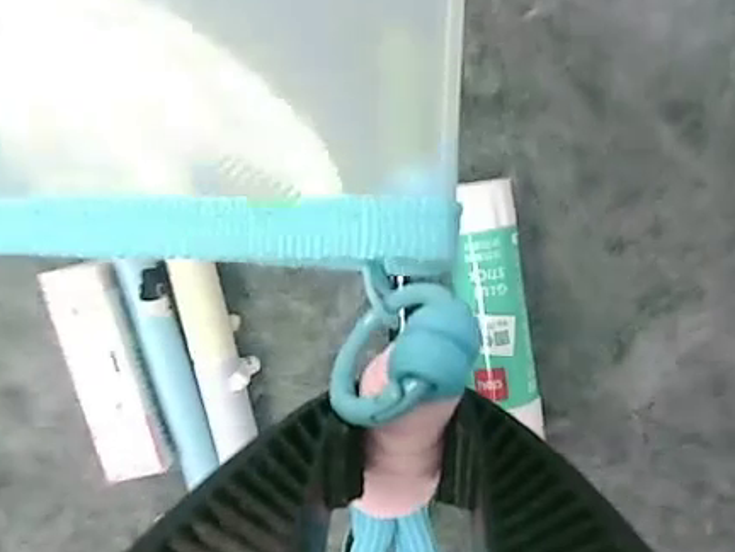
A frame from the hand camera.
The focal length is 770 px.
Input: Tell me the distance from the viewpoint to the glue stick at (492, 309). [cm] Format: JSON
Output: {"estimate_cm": 20.6}
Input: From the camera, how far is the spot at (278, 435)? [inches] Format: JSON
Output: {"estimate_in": 4.5}
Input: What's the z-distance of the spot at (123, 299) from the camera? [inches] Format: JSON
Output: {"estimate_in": 8.9}
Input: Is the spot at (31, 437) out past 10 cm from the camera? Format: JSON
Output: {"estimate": true}
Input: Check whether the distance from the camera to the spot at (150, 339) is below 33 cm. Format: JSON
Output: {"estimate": true}
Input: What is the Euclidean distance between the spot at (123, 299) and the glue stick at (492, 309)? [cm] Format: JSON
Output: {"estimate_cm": 10.4}
